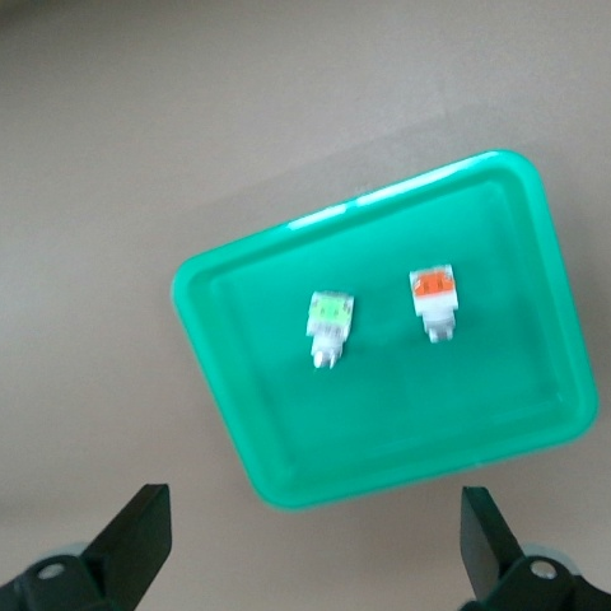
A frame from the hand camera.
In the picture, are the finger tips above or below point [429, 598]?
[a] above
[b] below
a
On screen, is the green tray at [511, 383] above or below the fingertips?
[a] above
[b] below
a
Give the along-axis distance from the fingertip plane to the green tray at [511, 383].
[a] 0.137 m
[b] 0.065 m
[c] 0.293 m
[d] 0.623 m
c
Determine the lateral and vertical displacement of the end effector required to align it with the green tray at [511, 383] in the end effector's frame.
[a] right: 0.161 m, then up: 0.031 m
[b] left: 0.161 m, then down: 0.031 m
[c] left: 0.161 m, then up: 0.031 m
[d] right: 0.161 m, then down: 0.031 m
d
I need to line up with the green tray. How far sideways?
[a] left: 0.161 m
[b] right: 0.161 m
b
